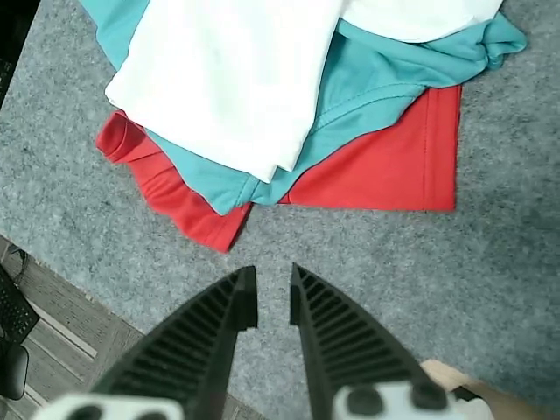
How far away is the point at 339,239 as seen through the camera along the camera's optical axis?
26.6cm

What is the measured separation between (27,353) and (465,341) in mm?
1285

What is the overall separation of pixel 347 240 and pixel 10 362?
123.4 cm

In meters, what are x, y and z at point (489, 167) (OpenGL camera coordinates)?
(0.127, 0.026, -0.238)

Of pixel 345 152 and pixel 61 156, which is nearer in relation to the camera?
pixel 345 152

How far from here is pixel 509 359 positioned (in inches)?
8.98

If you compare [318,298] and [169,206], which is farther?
[169,206]

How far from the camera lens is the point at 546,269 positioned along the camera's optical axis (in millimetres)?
226

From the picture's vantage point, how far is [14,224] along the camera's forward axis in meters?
0.367

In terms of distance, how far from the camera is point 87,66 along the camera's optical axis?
348mm

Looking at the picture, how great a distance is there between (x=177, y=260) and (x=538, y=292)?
24.2cm

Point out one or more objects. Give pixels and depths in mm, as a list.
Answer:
- white shirt (228, 80): 254 mm

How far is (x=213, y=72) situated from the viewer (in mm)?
254

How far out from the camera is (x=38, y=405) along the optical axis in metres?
1.202

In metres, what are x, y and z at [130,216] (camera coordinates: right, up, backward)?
(-0.121, -0.005, -0.324)

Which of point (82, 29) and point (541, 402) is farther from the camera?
point (82, 29)

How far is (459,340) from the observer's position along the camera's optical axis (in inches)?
9.35

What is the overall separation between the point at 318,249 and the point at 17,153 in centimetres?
30.1
